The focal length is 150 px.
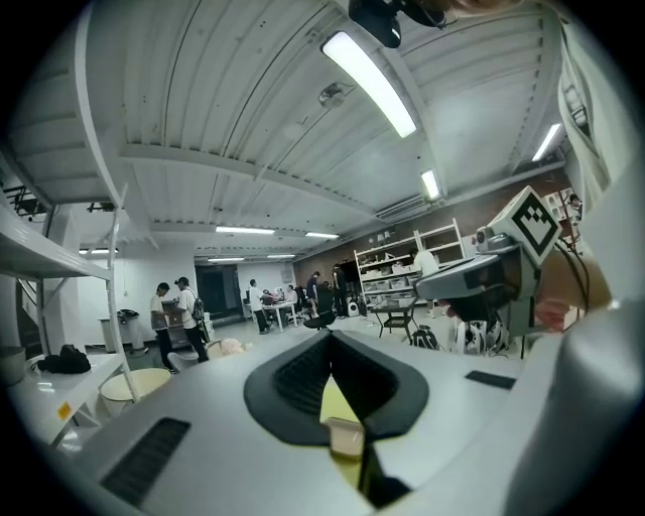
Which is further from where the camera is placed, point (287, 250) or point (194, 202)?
point (287, 250)

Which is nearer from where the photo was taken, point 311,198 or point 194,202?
point 194,202

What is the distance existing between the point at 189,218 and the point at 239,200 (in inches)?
48.07

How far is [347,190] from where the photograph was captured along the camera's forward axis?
2915mm

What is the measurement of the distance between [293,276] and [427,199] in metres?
4.899

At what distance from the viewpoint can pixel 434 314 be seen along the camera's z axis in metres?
2.731

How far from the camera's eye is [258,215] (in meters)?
3.184

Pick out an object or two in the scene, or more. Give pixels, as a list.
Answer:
- tan tray (347, 439)

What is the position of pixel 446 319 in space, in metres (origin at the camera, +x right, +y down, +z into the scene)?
(2.331, 1.199, 2.314)

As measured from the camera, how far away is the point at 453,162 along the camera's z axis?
6.932ft

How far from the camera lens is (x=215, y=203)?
230.5 centimetres

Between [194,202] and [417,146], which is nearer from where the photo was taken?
[417,146]

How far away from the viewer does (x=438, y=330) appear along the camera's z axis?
81.14 inches

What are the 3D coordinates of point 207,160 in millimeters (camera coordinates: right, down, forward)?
(-1348, -1111, 1309)

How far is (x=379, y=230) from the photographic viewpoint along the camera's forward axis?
4.691 meters

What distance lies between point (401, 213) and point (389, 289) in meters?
2.188

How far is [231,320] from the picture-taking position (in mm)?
4803

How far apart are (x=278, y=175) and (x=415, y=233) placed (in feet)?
11.163
